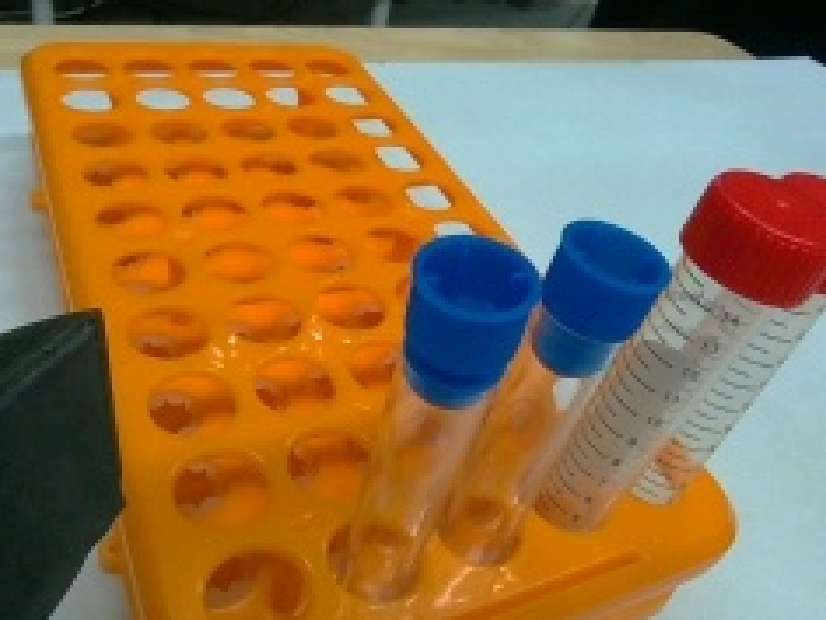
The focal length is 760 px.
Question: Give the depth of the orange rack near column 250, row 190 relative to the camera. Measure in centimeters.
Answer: approximately 22.5 centimeters

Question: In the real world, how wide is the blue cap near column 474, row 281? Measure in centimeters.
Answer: approximately 1.5 centimeters

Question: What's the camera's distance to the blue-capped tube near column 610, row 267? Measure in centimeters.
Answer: approximately 11.0 centimeters

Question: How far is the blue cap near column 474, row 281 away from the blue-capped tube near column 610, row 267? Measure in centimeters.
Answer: approximately 2.4 centimeters

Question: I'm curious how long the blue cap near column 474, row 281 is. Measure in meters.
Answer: approximately 0.023 meters

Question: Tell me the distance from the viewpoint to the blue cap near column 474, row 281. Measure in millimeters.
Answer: approximately 98 millimeters

